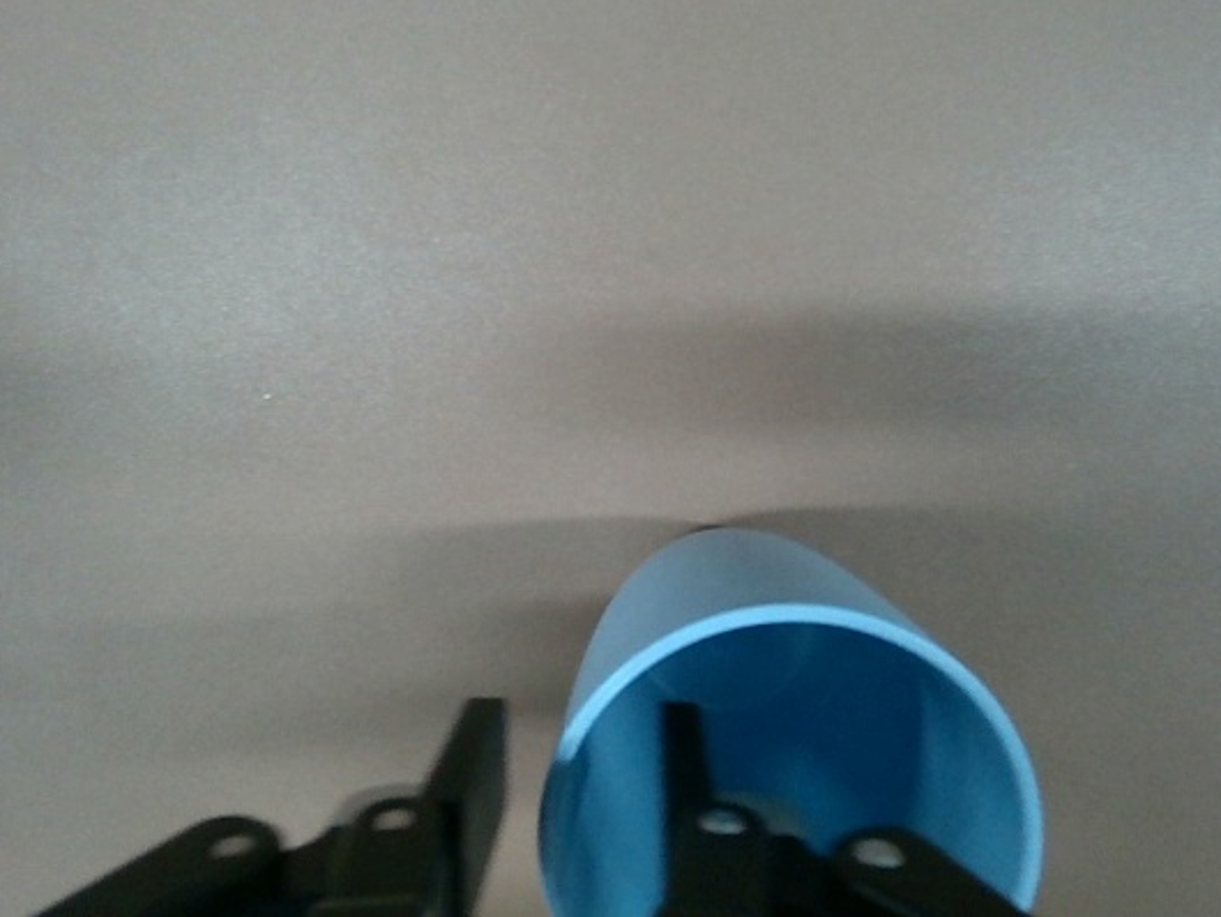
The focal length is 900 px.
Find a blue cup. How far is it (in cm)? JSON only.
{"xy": [846, 726], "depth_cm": 21.5}
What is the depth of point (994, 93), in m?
0.222
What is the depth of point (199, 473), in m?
0.233
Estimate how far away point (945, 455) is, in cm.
23.6
